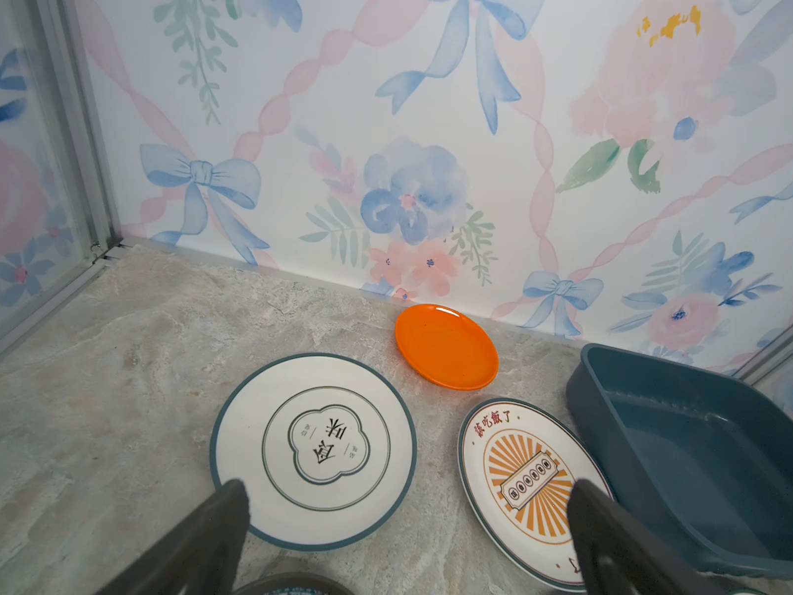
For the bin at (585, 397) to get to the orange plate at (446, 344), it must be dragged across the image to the left.
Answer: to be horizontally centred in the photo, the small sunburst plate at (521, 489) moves left.
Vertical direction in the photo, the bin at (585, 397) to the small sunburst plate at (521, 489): down.
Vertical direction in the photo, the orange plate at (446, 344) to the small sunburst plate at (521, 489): down.
